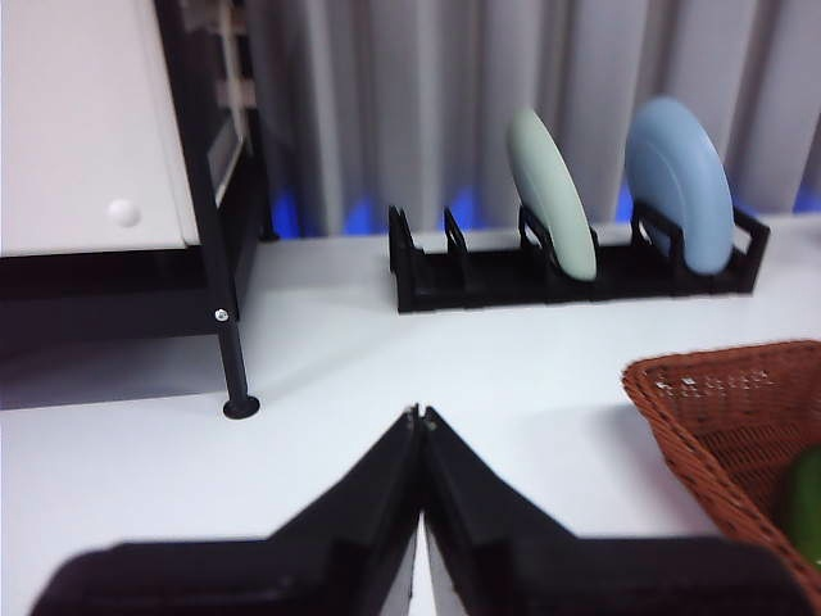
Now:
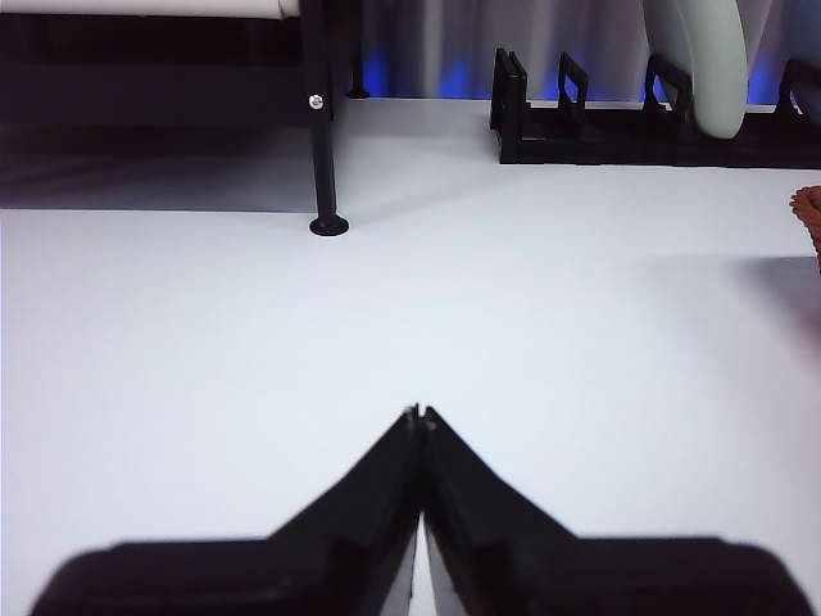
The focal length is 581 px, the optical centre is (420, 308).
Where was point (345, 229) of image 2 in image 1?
[257, 408]
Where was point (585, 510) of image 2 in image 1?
out of view
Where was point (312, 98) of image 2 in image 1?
[217, 312]
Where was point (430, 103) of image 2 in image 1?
[336, 244]
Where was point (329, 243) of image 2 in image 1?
[241, 426]
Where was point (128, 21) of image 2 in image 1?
[42, 258]
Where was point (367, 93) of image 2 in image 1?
[277, 235]
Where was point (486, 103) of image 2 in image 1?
[386, 242]
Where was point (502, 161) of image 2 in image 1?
[400, 310]
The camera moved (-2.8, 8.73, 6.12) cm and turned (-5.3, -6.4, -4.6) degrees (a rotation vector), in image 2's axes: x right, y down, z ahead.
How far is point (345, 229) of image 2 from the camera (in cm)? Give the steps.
Same point in image 1: (257, 408)
Lens distortion: small
With the camera's turn undone = (257, 408) rotated by (5.3, 6.4, 4.6) degrees = (321, 341)
Parallax in y = 341 - 229 = 112 px
Pixels from centre = 341 - 308 = 33 px
Depth = (focal length * move down - pixels from centre * move ahead) / parallax = (581 * 8.73 - 33 * 6.12) / 112 = (5072.13 - 201.96) / 112 = 4870.17 / 112 = 43.5 cm
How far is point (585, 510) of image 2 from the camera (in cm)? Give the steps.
Same point in image 1: out of view, so can't triangulate
Depth: about 24.0 cm
